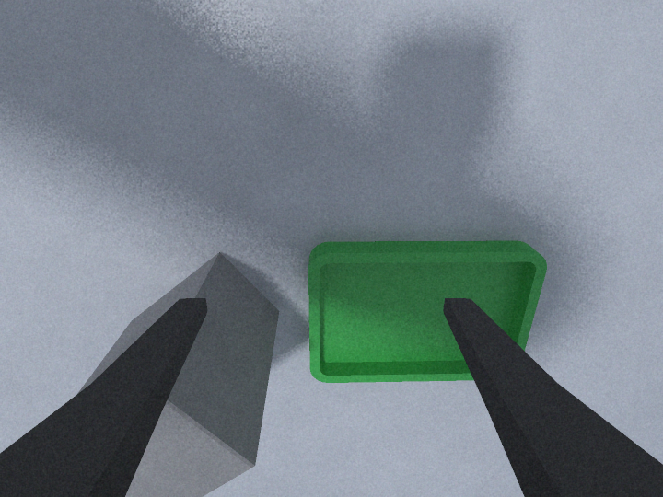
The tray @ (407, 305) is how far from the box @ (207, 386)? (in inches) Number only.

4.5

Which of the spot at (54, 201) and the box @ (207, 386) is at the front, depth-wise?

box @ (207, 386)

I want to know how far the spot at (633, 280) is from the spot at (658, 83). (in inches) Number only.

4.0

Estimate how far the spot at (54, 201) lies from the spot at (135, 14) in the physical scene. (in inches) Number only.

3.7

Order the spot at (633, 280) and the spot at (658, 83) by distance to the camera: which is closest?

spot at (658, 83)

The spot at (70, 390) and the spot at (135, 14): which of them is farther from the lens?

spot at (70, 390)

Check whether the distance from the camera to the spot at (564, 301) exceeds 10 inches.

no

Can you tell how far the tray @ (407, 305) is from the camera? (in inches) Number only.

8.2

